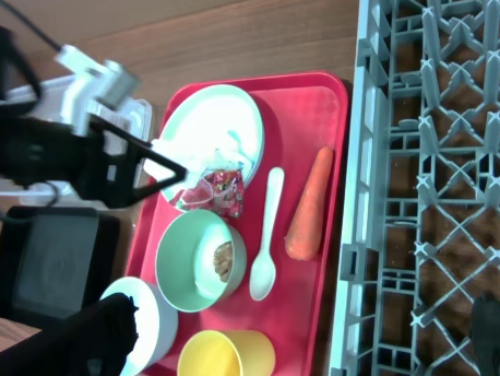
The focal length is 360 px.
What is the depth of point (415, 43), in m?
0.40
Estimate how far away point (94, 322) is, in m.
0.08
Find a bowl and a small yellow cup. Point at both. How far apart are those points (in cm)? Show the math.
Bowl: at (191, 285), depth ≈ 44.9 cm
Small yellow cup: at (228, 353), depth ≈ 36.5 cm
Gap across the image ≈ 7.9 cm
Depth gap = 44.9 - 36.5 = 8.4 cm
Straight-line distance = √(gap across the image² + depth gap²) = √(7.9² + 8.4²) = 11.5 cm
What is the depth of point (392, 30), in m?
0.41
